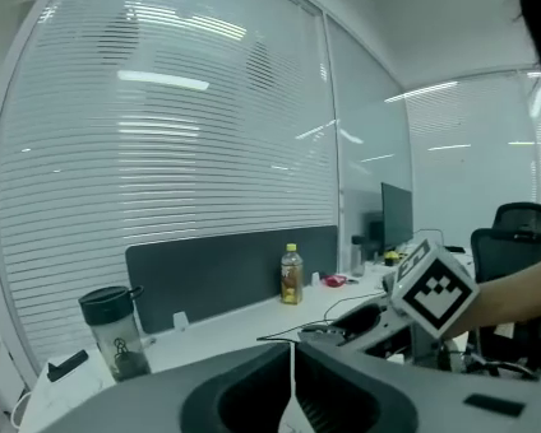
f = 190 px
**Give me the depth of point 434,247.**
~0.139 m

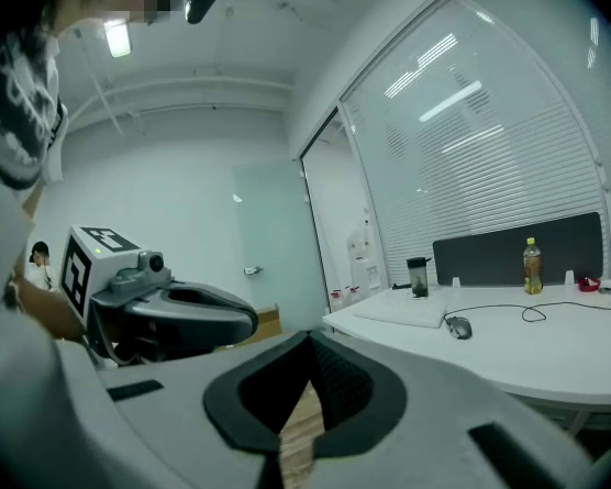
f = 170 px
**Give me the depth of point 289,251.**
~1.964 m

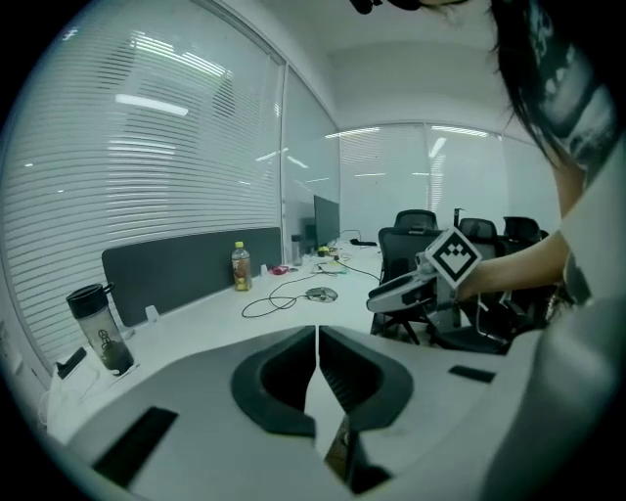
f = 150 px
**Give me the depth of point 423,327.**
~1.232 m

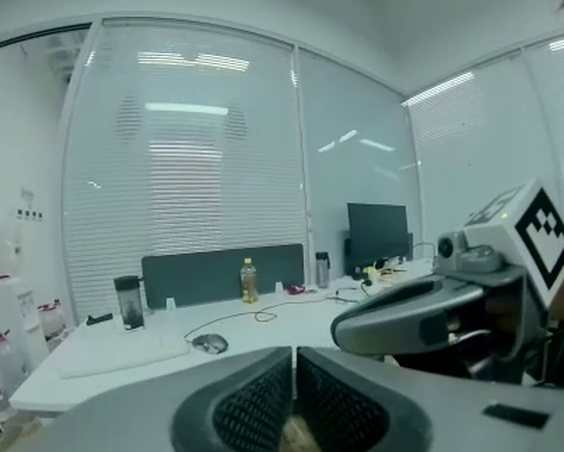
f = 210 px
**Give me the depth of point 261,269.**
~1.067 m

